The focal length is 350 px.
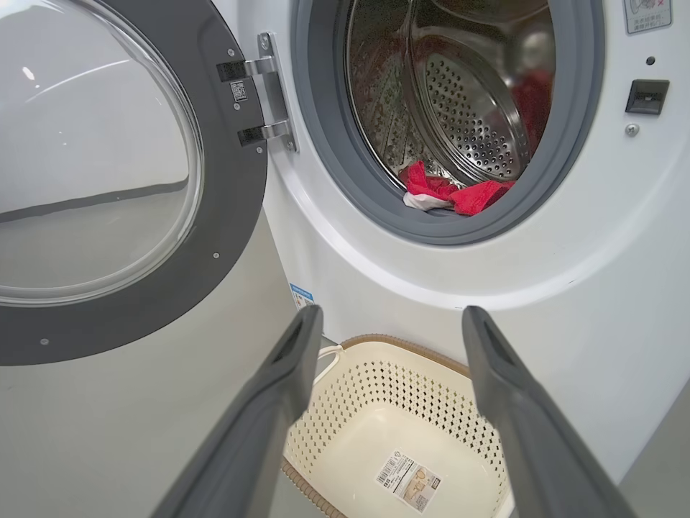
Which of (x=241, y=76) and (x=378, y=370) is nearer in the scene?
(x=241, y=76)

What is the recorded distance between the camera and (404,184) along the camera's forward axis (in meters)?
0.529

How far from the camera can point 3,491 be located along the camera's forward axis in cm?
54.8

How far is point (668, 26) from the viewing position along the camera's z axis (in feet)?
0.670

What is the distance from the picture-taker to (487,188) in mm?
402

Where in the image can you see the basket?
[366,431]

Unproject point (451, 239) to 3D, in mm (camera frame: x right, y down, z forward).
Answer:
(122, -22, 398)

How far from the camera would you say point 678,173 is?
0.723 feet

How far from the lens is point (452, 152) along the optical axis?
75.6cm

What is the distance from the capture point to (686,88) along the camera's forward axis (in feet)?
0.682

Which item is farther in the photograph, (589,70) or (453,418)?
(453,418)

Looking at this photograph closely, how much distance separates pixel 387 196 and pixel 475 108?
34.2 centimetres

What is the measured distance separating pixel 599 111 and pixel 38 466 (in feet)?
2.970

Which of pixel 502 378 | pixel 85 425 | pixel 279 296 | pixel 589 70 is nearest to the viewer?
pixel 502 378

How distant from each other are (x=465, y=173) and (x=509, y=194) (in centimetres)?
44.0

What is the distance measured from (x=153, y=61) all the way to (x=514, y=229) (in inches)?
15.78

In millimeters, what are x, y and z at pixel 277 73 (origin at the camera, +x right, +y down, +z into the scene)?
(-83, -233, 470)

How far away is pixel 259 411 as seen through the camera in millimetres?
72
